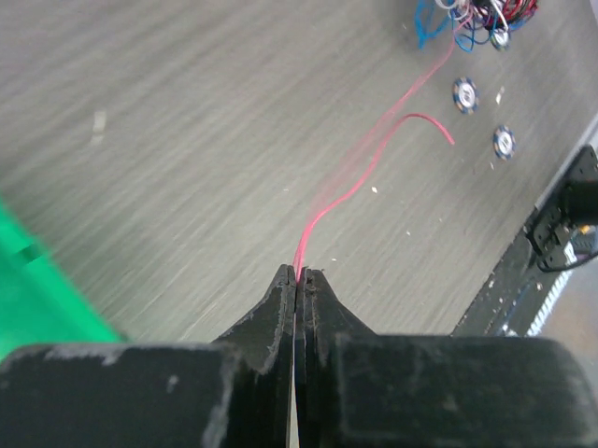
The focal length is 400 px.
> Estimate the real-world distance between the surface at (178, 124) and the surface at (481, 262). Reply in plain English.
distance from the surface at (178, 124) to the surface at (481, 262) is roughly 0.370 m
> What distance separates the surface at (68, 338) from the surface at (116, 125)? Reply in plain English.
The surface at (116, 125) lies at a distance from the surface at (68, 338) of about 0.146 m.
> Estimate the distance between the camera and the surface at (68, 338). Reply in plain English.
Looking through the camera, the surface at (68, 338) is about 0.265 m away.
